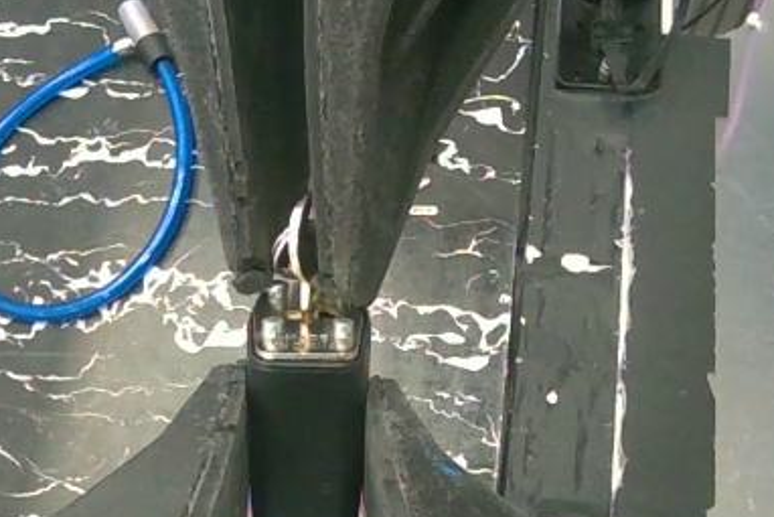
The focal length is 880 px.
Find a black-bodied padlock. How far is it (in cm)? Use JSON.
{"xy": [304, 453], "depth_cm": 12.9}
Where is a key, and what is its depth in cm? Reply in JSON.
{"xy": [294, 258], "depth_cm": 13.5}
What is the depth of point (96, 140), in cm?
64.8
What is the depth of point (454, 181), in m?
0.596
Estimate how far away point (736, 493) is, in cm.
50.0
